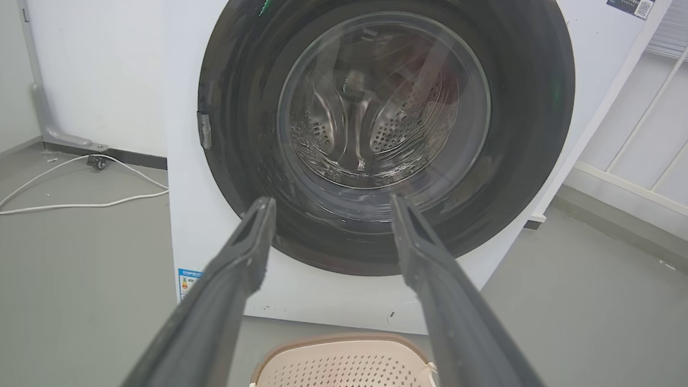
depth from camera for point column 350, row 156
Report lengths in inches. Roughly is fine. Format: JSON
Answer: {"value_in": 20}
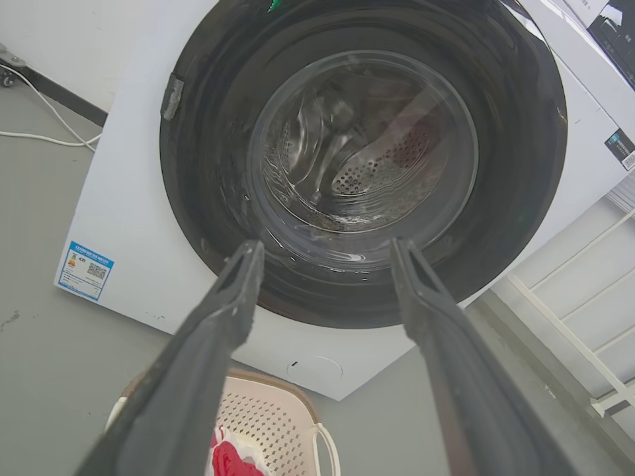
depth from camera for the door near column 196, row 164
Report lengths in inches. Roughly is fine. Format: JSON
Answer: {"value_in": 16}
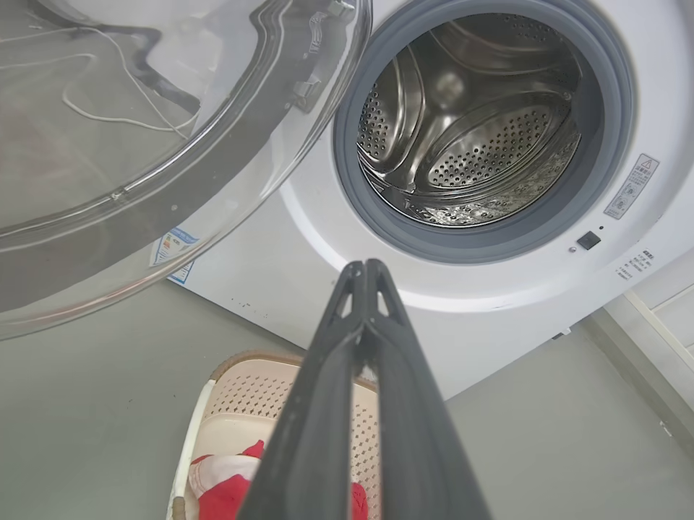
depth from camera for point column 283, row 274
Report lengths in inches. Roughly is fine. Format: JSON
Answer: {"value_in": 22}
